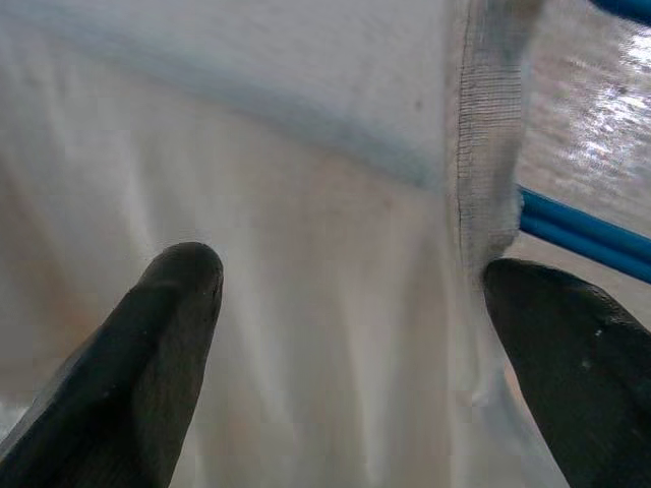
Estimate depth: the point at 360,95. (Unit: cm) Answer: ~11.3cm
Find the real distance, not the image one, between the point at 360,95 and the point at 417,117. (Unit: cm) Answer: ~1.7cm
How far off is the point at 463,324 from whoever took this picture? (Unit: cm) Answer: ~11.2cm
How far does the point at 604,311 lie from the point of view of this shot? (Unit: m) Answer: ~0.064m
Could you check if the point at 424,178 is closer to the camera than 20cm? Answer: yes
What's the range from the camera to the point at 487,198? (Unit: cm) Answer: ~10.0cm
